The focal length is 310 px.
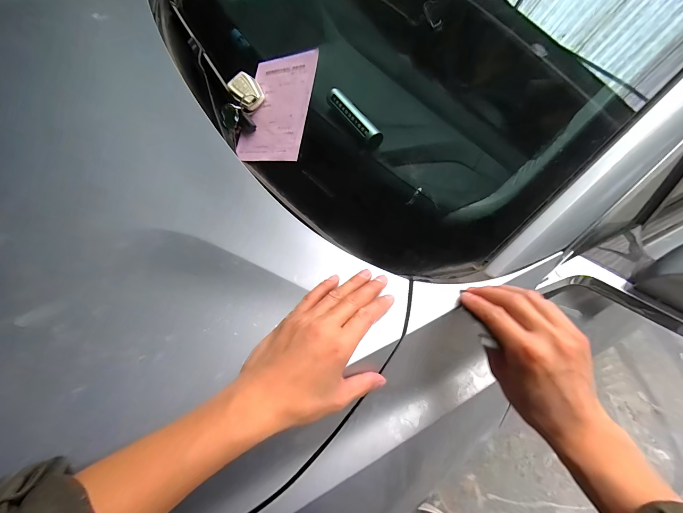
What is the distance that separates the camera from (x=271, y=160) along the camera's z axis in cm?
49.6

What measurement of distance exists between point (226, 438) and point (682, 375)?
6.615 ft

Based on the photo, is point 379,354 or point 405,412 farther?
point 405,412

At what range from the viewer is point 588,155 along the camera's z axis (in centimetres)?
32.8

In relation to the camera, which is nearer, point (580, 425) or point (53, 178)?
point (580, 425)

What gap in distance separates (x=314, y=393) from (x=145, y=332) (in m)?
0.20

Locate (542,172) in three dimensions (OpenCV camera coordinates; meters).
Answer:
(0.225, -0.094, 0.342)

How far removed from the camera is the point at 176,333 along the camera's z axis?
322 millimetres

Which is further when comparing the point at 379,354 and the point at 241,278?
the point at 241,278

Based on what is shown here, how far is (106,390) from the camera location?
0.28 metres

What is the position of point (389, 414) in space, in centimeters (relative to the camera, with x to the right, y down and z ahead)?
(5.5, 18.0, 34.8)

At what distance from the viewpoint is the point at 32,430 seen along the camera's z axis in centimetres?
26.9

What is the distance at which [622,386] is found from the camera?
1432 millimetres

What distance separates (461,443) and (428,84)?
1.26 m

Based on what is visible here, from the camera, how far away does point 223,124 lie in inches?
20.11

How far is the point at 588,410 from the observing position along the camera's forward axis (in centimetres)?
24.6

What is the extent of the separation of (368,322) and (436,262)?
0.14 meters

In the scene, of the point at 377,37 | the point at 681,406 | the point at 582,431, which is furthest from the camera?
the point at 681,406

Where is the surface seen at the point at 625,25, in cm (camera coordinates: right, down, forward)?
(122.3, -99.3, 130.9)

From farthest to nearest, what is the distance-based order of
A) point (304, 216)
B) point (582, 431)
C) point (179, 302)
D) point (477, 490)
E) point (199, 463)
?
point (477, 490), point (304, 216), point (179, 302), point (582, 431), point (199, 463)

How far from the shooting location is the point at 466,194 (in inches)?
14.91

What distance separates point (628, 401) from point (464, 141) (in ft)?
5.53

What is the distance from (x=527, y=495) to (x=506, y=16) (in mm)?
2304
